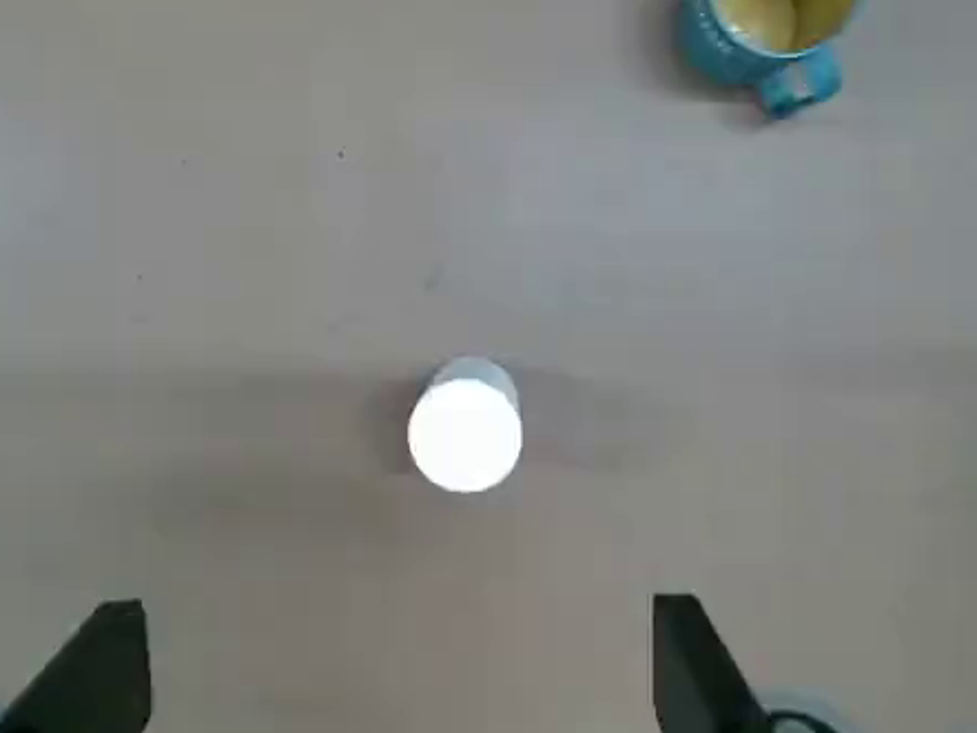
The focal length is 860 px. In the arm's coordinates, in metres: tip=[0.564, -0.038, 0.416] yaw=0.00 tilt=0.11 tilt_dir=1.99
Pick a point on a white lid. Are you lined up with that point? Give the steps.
White lid: pixel (484, 452)
Going straight down, the gripper lands at: (464, 399)
Offset right in the picture ≈ 0.009 m
Offset up in the picture ≈ -0.026 m
Picture right, in the arm's axes = (cos(yaw), sin(yaw)) = (cos(0.00), sin(0.00)) = (1.000, 0.000)
Picture up, in the arm's axes = (-sin(yaw), cos(yaw)) = (0.000, 1.000)
Move = offset right · picture right + offset up · picture up = 0.009 · (1.000, 0.000) + (-0.026) · (0.000, 1.000) = (0.009, -0.026) m
Goal = tip + move = (0.564, -0.038) + (0.009, -0.026) = (0.573, -0.064) m
Length of the move = √(0.009² + (-0.026)²) = 0.028 m
Lined up (within 0.02 m)? 0.028 ≥ 0.02, so no
